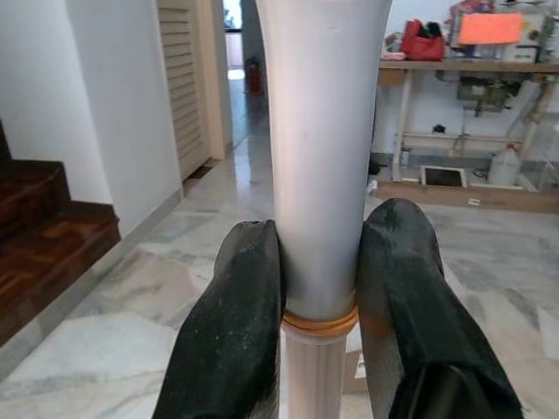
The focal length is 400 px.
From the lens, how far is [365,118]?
7.6cm

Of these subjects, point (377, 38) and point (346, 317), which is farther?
point (346, 317)

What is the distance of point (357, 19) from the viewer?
6.5cm

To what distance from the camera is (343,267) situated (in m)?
0.090

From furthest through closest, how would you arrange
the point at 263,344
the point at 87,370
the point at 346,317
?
the point at 87,370 → the point at 346,317 → the point at 263,344

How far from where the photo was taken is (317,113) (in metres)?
0.073

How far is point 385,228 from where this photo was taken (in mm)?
91

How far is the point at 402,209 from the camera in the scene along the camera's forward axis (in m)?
0.098

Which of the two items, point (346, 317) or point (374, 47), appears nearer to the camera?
point (374, 47)

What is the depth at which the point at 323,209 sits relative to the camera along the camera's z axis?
0.081 meters

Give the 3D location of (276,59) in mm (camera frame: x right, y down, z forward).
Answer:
(-1, -27, 72)

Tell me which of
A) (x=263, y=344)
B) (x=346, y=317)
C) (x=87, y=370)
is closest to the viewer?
(x=263, y=344)

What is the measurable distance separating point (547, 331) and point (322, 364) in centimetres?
141.3

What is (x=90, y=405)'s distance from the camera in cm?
102.1

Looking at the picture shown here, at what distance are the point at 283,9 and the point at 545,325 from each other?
149.4 centimetres

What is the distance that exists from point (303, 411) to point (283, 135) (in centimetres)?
9.4

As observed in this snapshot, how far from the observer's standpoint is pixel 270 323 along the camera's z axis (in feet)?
0.215

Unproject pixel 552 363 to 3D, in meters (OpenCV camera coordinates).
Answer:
(0.779, 0.440, 1.099)

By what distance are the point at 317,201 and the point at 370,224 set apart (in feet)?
0.066

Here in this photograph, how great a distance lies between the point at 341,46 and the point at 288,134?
0.019 meters

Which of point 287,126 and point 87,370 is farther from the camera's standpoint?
point 87,370

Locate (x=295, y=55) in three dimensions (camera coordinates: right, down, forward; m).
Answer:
(0.003, -0.027, 0.069)
